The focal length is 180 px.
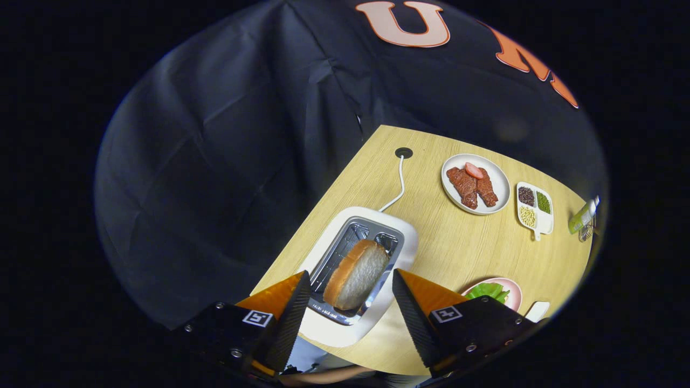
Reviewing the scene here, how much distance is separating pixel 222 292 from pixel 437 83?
1380 mm

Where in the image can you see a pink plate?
(515, 293)

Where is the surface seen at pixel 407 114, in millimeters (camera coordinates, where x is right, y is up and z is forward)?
(270, 470, 711)

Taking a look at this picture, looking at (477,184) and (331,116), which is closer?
(477,184)

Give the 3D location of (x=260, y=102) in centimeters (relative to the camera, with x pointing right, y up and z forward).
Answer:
(-36.3, 46.0, 53.8)

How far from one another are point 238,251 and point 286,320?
2.600 feet

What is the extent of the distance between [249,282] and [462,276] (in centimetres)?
92.9

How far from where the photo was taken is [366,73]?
612mm

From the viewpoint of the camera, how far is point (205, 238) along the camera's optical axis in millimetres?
521

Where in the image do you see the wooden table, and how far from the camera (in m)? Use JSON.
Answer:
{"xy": [464, 248], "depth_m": 0.312}

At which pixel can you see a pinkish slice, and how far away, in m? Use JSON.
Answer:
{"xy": [474, 170], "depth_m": 0.375}

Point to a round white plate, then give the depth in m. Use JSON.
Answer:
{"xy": [499, 186], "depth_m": 0.352}

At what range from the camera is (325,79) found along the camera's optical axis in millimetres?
612

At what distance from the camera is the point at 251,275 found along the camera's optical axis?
0.73 meters

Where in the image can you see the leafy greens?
[488, 291]

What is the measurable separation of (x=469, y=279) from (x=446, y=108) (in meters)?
0.67

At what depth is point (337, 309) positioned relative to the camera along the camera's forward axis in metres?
0.17

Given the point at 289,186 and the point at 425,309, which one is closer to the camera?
the point at 425,309

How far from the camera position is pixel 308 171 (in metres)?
0.92

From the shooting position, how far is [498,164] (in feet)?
1.31

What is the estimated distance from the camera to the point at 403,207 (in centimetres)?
41.6

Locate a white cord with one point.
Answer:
(401, 172)
